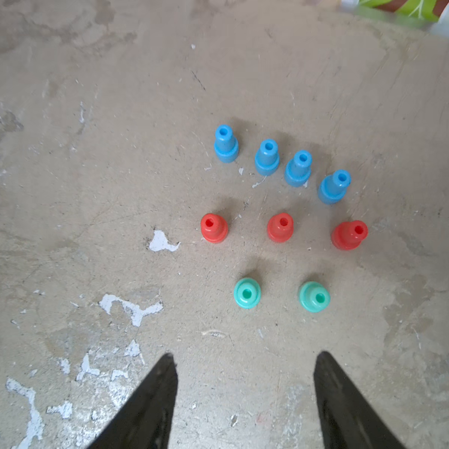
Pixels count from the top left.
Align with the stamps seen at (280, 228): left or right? right
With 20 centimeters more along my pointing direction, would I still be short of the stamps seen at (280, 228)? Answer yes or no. no
